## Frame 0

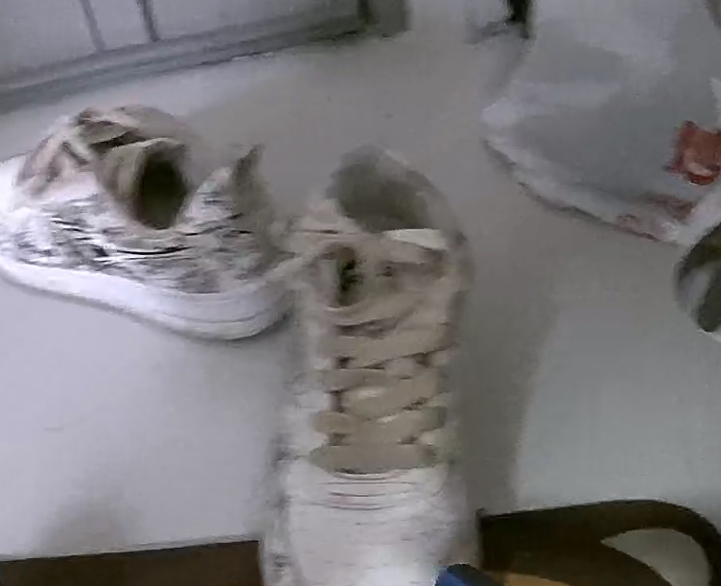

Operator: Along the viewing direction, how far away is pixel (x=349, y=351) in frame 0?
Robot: 32.2cm
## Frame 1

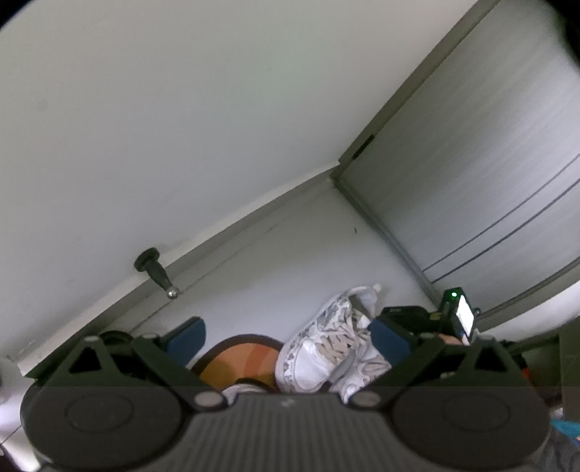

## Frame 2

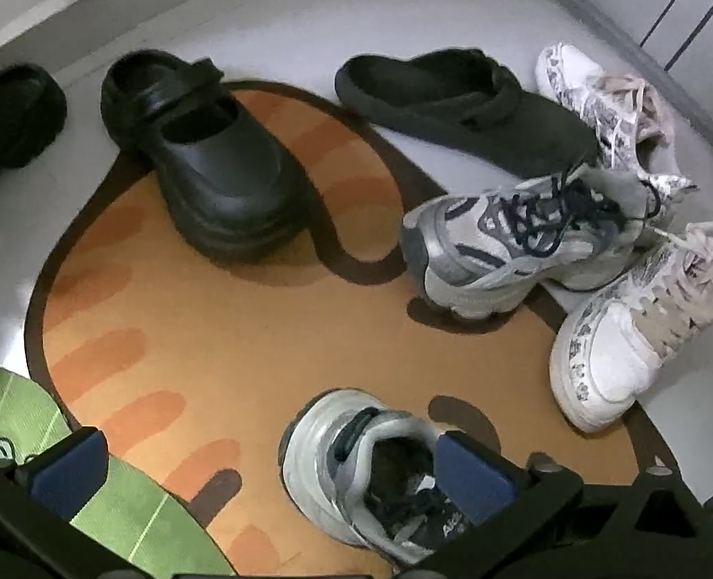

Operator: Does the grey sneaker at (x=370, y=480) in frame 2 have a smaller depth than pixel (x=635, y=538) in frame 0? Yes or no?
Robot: yes
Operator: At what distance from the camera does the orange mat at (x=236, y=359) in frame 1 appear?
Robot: 44.7cm
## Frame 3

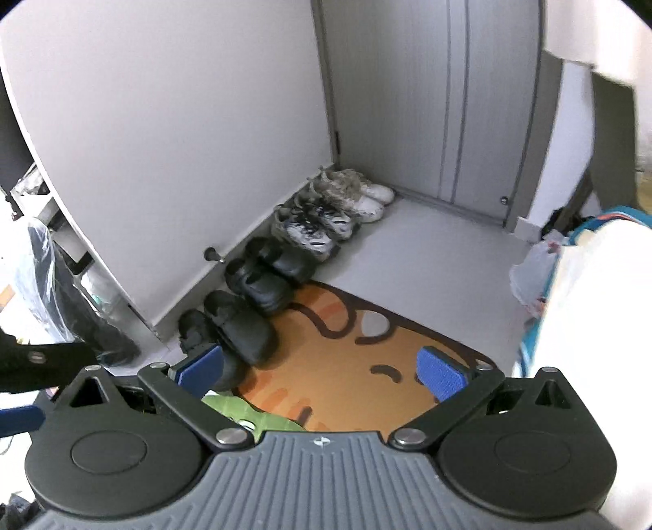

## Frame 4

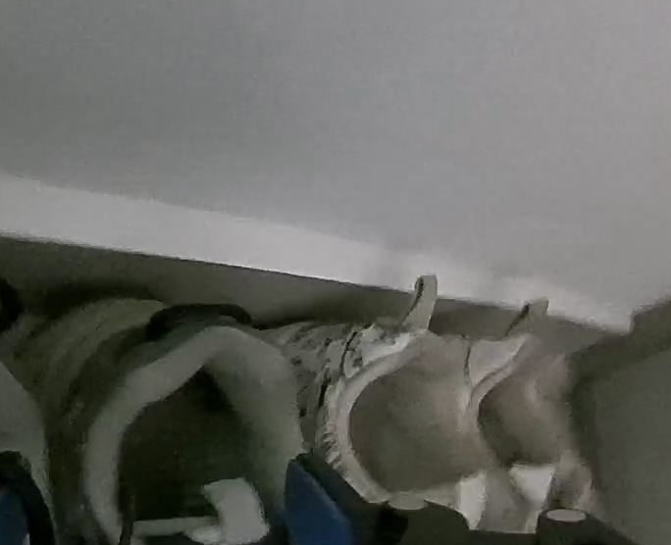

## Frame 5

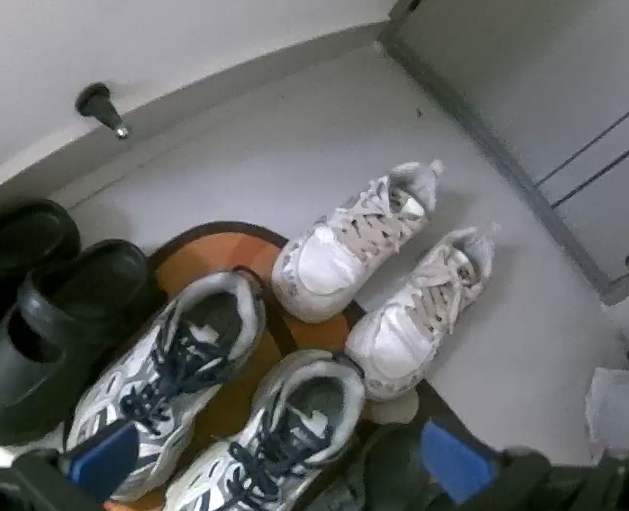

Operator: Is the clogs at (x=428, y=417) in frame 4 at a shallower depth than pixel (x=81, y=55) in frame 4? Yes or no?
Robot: no
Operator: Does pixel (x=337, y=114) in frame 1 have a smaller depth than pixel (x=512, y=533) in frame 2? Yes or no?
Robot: no
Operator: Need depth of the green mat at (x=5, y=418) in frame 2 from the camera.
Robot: 33.2cm
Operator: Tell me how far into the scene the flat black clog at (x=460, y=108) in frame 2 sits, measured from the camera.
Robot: 45.7cm
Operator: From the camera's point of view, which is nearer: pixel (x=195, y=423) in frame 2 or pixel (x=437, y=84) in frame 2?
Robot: pixel (x=195, y=423) in frame 2
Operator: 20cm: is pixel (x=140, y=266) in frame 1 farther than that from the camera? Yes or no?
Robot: yes
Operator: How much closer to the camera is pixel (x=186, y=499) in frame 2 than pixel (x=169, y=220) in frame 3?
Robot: 35.3cm
